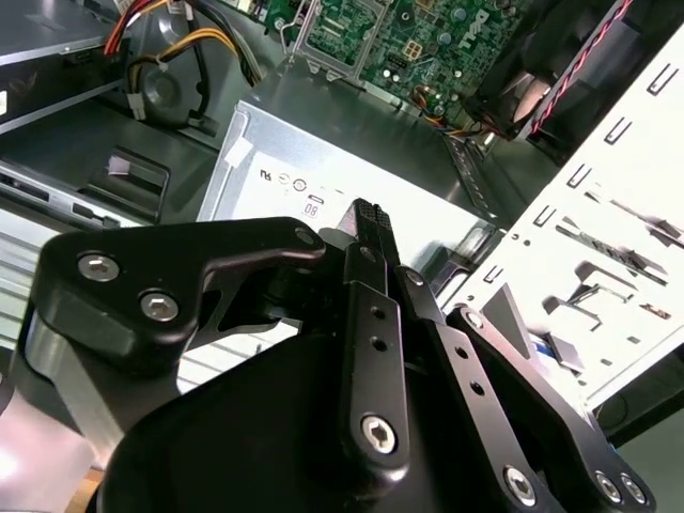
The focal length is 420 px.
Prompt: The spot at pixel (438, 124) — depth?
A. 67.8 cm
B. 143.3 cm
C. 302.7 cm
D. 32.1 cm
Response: D.

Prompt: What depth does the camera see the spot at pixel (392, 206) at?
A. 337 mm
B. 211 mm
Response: B.

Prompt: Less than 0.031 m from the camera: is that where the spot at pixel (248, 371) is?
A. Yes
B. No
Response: B.

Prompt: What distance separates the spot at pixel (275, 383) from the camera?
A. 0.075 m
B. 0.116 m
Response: A.

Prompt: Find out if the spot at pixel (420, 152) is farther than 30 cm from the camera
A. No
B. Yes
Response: A.

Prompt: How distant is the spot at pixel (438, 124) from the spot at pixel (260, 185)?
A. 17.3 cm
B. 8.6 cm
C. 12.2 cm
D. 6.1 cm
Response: A.

